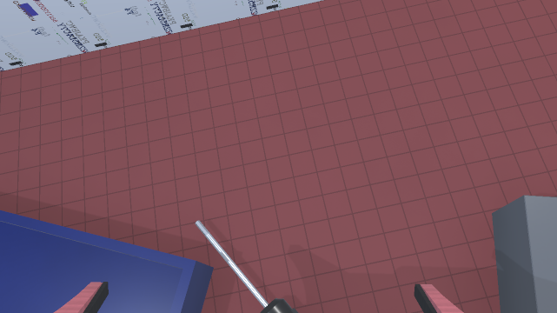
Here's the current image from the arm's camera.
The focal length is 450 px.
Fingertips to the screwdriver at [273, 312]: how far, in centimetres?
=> About 9.5 centimetres.
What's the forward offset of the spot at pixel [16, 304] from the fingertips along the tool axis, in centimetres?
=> About 10.5 centimetres.
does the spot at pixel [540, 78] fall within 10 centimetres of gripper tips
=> No.
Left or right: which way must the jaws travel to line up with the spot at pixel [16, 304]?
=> Left.
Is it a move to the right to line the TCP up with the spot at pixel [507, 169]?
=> Yes.
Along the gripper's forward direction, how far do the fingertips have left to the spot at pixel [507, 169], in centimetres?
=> About 12.0 centimetres.
